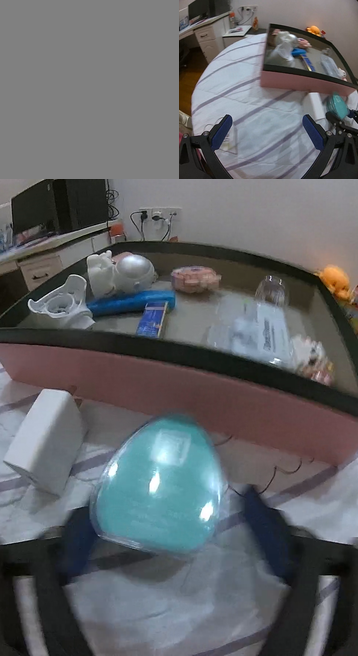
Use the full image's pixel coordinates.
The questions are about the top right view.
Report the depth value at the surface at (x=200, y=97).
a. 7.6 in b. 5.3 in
b
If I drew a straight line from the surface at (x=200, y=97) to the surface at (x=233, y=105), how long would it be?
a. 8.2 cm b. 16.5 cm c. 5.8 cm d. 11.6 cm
a
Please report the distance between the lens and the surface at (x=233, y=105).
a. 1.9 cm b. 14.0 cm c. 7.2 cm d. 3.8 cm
b
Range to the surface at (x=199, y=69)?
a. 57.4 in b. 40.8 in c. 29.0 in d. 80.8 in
b
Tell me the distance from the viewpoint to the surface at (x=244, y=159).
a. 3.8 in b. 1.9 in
a
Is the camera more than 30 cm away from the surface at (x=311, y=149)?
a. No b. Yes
a
